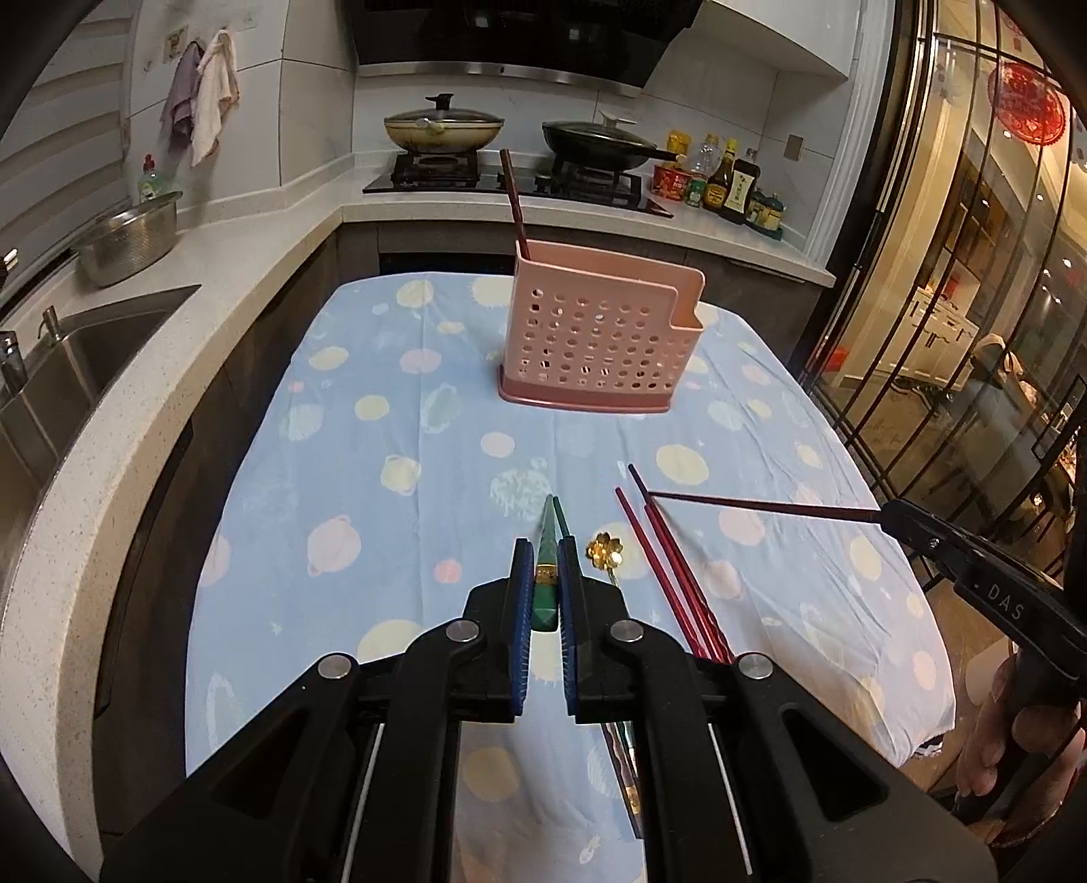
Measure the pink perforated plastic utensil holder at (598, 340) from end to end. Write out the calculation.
Actual span ≈ 15.8 cm
Opposite edges: (592, 410), (616, 253)
Span in pixels = √((616 − 592)² + (410 − 253)²) = 159 px
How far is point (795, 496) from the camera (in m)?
0.38
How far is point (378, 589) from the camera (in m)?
0.25
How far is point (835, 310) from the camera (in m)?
1.04
